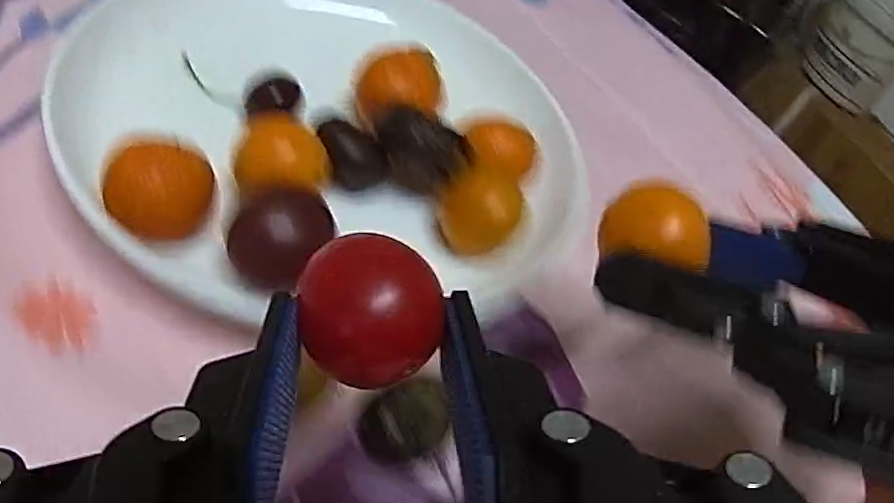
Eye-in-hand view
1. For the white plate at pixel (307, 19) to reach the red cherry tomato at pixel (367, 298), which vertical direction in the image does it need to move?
down
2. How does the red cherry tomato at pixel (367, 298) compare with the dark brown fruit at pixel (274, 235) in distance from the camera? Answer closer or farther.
closer
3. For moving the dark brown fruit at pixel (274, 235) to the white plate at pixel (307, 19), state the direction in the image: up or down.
up
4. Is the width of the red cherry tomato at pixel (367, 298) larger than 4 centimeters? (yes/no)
No
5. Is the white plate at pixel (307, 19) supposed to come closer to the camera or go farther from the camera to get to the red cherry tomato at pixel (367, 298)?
closer
